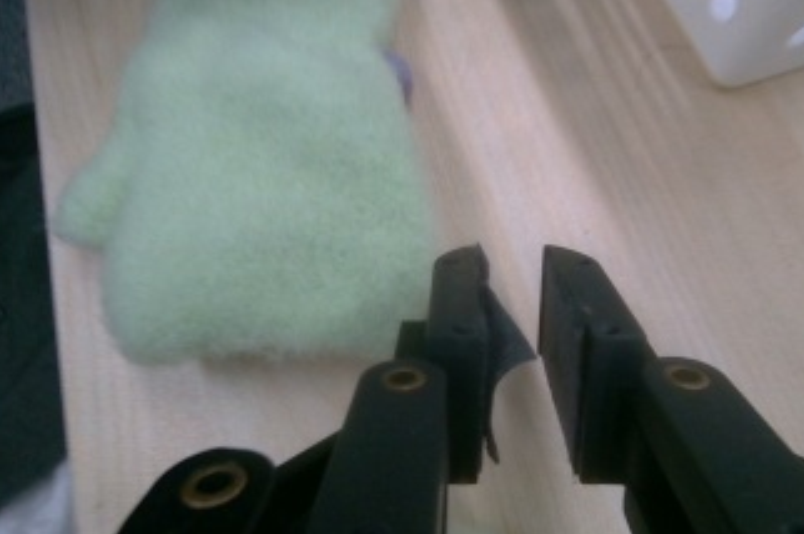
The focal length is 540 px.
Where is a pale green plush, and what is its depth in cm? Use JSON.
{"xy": [245, 198], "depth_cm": 10.9}
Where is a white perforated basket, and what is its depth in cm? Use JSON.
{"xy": [775, 11], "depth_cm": 11.6}
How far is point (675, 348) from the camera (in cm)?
12.5
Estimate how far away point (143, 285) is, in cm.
10.3
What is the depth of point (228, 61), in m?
0.12
